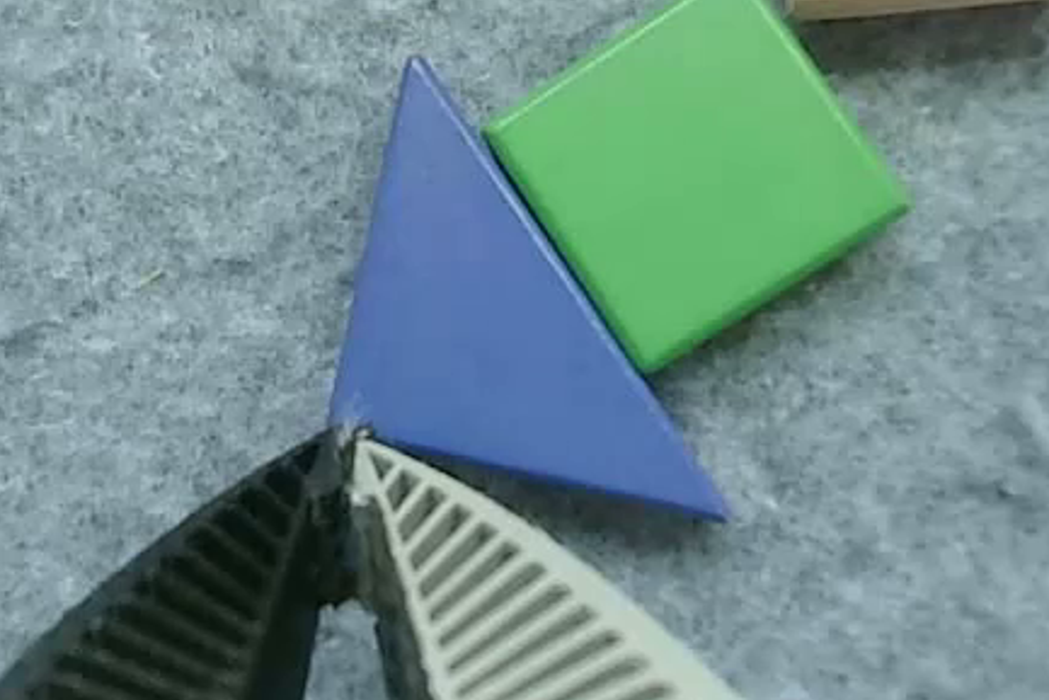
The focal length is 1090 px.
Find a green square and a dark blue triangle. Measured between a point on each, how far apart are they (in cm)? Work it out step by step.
Green square: pixel (698, 165), depth ≈ 12.3 cm
Dark blue triangle: pixel (471, 335), depth ≈ 12.6 cm
Difference in the image plane ≈ 3.2 cm
Depth difference = 12.6 - 12.3 = 0.3 cm
Total distance = √(difference in the image plane² + depth difference²) = √(3.2² + 0.3²) = 3.2 cm
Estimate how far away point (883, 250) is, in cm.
12.9
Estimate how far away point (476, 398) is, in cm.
12.6
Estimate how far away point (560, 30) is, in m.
0.137
